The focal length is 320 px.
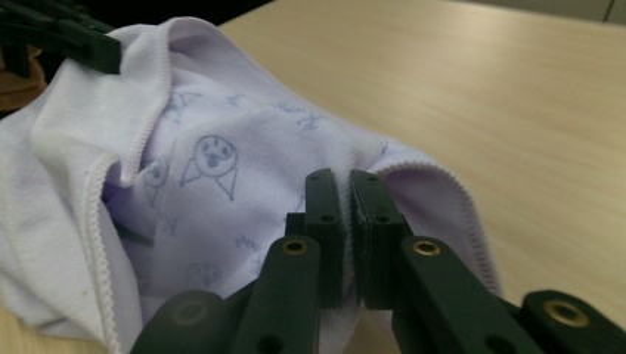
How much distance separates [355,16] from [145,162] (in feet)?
1.216

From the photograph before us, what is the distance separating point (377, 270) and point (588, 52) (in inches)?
14.03

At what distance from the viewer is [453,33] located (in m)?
0.362

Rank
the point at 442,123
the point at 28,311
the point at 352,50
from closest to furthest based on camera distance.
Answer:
1. the point at 28,311
2. the point at 442,123
3. the point at 352,50

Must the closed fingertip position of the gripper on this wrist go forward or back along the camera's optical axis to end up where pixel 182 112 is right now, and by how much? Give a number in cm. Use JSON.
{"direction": "forward", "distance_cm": 7.1}

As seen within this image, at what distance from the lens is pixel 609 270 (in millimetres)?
165

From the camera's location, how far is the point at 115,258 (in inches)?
4.72

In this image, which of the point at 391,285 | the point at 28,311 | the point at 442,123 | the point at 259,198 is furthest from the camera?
the point at 442,123

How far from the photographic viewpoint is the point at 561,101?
0.849ft

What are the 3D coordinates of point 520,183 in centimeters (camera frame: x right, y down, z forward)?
(13.8, 0.5, 21.1)

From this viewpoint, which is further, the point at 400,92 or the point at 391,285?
the point at 400,92

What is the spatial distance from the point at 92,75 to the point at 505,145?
295 mm

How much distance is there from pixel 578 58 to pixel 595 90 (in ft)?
0.174

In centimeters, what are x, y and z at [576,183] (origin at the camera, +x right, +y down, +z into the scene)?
(16.9, 0.5, 20.3)

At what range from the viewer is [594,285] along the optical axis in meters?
0.162

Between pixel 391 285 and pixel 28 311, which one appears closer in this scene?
pixel 391 285

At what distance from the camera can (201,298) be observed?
59 millimetres

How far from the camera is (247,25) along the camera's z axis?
47.3cm

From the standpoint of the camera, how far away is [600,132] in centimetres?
23.0

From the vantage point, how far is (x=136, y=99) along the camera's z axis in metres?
0.194

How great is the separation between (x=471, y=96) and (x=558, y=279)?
0.555ft

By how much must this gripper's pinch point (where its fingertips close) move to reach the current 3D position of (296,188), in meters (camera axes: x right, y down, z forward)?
(-0.016, -0.002, 0.019)

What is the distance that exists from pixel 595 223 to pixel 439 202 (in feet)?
0.409

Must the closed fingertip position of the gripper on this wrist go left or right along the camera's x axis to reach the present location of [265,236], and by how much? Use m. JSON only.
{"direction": "left", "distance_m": 0.027}

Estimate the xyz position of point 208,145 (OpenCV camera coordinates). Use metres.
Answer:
(-0.045, -0.014, 0.140)

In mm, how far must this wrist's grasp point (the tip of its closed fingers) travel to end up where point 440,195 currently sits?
45

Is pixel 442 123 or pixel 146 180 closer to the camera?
pixel 146 180
